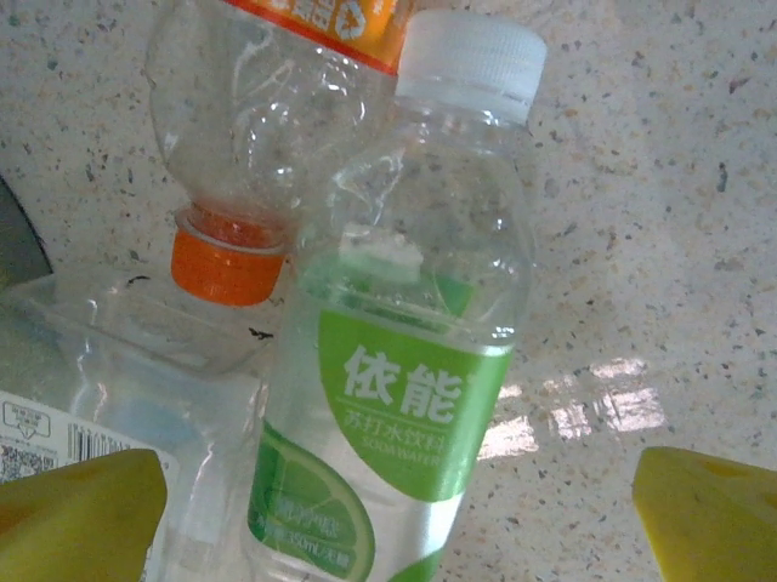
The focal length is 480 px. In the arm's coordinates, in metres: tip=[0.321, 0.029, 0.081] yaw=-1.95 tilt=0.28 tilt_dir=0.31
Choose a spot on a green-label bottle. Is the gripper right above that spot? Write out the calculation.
Green-label bottle: at (401, 400)
Going straight down, the gripper lands at: (408, 433)
Error right in the picture ≈ -0.002 m
Error up in the picture ≈ 0.008 m
Picture right, in the arm's axes = (cos(yaw), sin(yaw)) = (cos(-1.95), sin(-1.95)) = (-0.370, -0.929)
Picture up, in the arm's axes = (-sin(yaw), cos(yaw)) = (0.929, -0.370)
Move = error right · picture right + error up · picture up = -0.002 · (-0.370, -0.929) + 0.008 · (0.929, -0.370) = (0.008, -0.001) m
Goal = tip + move = (0.321, 0.029) + (0.008, -0.001) = (0.329, 0.028) m
Length of the move = √(0.008² + (-0.001)²) = 0.008 m
Lined up (within 0.02 m)? 0.008 < 0.02, so yes
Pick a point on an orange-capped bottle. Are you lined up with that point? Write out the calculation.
Orange-capped bottle: at (262, 109)
Going straight down, the gripper lands at: (408, 433)
Error right in the picture ≈ -0.031 m
Error up in the picture ≈ 0.070 m
Picture right, in the arm's axes = (cos(yaw), sin(yaw)) = (cos(-1.95), sin(-1.95)) = (-0.370, -0.929)
Picture up, in the arm's axes = (-sin(yaw), cos(yaw)) = (0.929, -0.370)
Move = error right · picture right + error up · picture up = -0.031 · (-0.370, -0.929) + 0.070 · (0.929, -0.370) = (0.076, 0.003) m
Goal = tip + move = (0.321, 0.029) + (0.076, 0.003) = (0.397, 0.032) m
Length of the move = √(0.076² + 0.003²) = 0.076 m
Lined up (within 0.02 m)? 0.076 ≥ 0.02, so no
